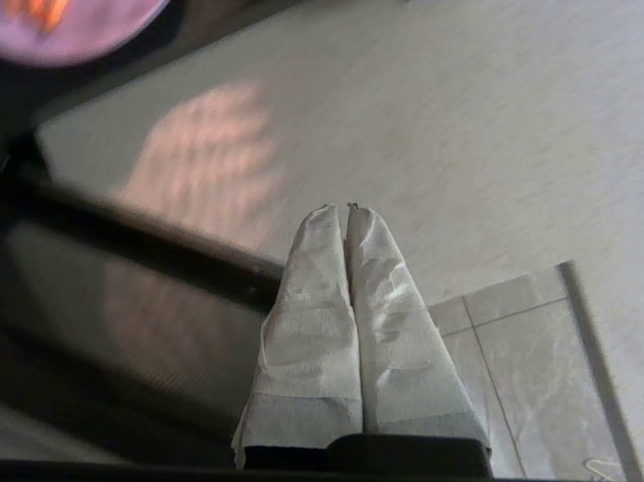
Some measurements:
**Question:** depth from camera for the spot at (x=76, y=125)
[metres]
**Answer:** 0.388 m

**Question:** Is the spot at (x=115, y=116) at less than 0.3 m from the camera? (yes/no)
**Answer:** No

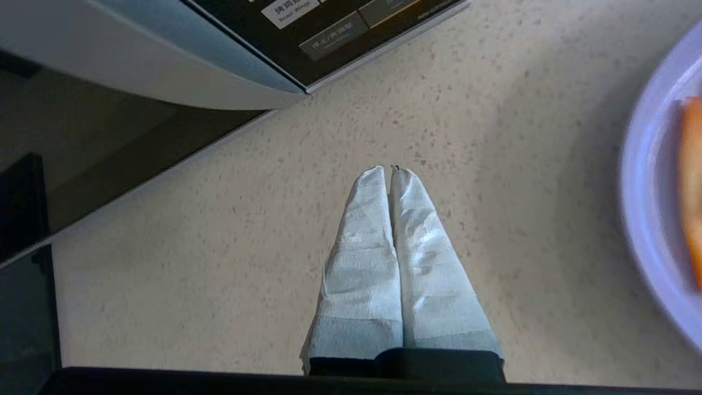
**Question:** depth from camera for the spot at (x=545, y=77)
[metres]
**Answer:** 0.192 m

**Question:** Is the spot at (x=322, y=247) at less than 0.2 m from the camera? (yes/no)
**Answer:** No

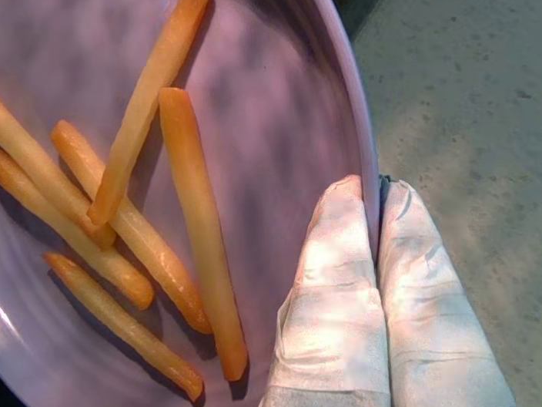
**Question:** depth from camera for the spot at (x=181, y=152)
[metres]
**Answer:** 0.164 m

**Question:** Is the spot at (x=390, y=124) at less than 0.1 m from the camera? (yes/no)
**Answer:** No

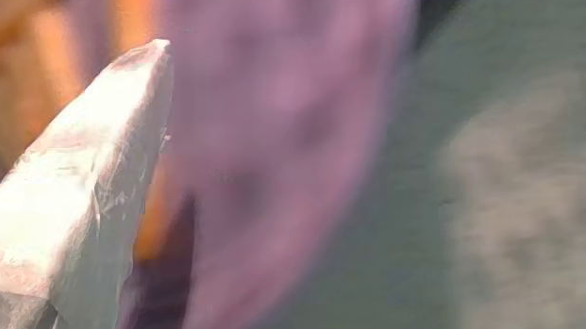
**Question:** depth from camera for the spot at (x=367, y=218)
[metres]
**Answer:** 0.228 m

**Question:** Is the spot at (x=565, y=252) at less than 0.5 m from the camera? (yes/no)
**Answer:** Yes

